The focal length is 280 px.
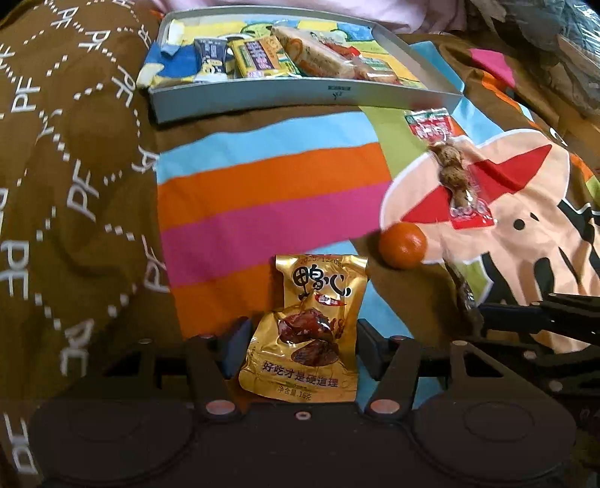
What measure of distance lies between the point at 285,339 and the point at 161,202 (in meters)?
0.13

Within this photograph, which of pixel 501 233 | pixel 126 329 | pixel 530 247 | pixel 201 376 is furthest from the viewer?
pixel 501 233

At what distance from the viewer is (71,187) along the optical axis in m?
0.12

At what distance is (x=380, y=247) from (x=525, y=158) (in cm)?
26.5

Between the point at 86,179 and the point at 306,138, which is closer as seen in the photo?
the point at 86,179

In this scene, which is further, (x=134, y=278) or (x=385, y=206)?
(x=385, y=206)

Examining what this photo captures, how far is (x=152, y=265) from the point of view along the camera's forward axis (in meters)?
0.15

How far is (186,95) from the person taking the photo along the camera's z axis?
18.3 cm

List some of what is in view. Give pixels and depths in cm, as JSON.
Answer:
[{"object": "gold snack packet", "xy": [306, 338], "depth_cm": 13.9}, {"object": "grey tray", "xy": [300, 100], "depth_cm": 22.6}]

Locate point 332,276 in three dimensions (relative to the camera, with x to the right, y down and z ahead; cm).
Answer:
(1.6, 1.0, 15.7)

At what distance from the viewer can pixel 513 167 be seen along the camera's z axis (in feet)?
0.86

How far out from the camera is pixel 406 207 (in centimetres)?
23.5

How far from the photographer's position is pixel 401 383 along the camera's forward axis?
0.220ft

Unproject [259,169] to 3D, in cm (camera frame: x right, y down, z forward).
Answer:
(-3.3, -6.7, 20.2)

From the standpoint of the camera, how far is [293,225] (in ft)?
0.63

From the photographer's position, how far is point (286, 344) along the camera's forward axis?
0.14 metres

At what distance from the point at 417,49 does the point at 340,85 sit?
278 mm

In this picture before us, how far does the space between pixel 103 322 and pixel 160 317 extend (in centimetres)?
3.5
